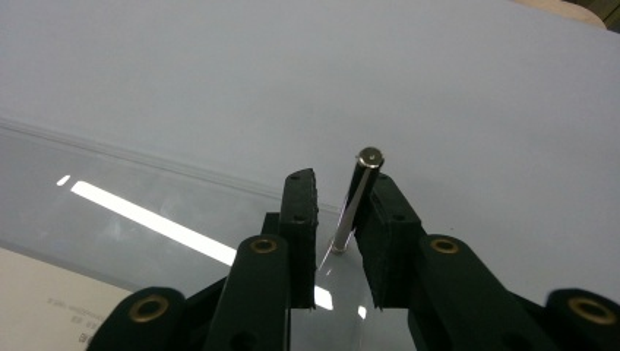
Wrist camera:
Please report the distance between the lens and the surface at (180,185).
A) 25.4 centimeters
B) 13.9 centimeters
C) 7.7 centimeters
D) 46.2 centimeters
B) 13.9 centimeters
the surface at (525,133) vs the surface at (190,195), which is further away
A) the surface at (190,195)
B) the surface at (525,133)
B) the surface at (525,133)
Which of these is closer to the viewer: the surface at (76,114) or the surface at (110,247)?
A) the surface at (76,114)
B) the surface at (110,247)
B) the surface at (110,247)
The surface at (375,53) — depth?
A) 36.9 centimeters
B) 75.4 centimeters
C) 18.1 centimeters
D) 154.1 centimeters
C) 18.1 centimeters
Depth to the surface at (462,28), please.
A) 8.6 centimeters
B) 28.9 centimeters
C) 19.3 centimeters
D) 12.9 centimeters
C) 19.3 centimeters
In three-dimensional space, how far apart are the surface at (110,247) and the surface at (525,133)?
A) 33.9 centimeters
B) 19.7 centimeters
B) 19.7 centimeters
